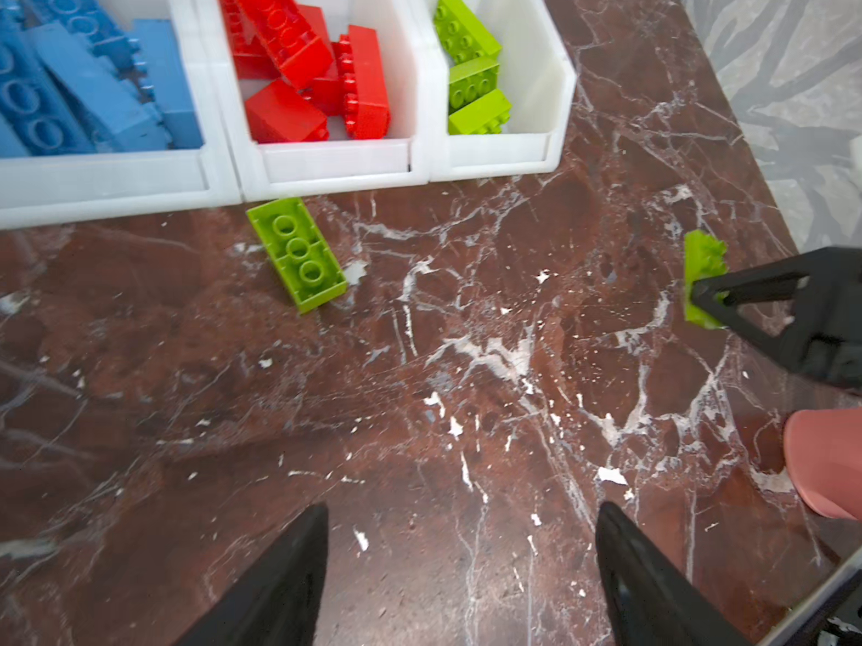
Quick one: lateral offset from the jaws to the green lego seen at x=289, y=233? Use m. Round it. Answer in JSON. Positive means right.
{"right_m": -0.10}
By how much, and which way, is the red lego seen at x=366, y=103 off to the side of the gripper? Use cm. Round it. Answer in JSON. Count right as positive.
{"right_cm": -6}
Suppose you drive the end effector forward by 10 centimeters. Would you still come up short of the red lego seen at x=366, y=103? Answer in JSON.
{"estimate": true}
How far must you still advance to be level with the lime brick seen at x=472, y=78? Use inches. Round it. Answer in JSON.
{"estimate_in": 12}
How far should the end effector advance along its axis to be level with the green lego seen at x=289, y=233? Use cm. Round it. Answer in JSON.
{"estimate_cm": 17}
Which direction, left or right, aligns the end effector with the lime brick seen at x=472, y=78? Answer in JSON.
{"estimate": "right"}
